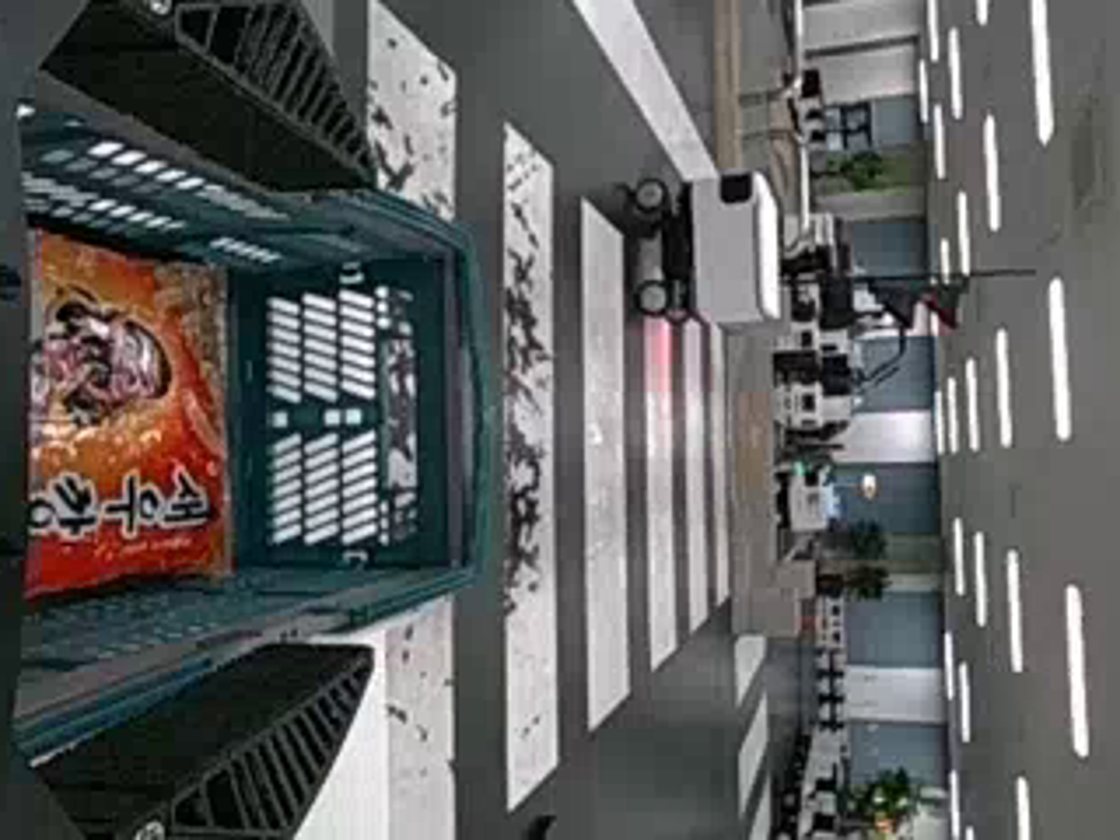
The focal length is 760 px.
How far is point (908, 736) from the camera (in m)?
13.819
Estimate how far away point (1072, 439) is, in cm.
569.9
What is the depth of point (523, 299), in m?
2.641
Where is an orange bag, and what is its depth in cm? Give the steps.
Position in the image: (127, 411)
Opposite edges: (127, 253), (127, 579)
Apparent size = 579 - 253 = 326 px
Physical size ≈ 15.5 cm
Distance = focal length * physical size / apparent size = 760 * 15.5 / 326 = 36.1 cm
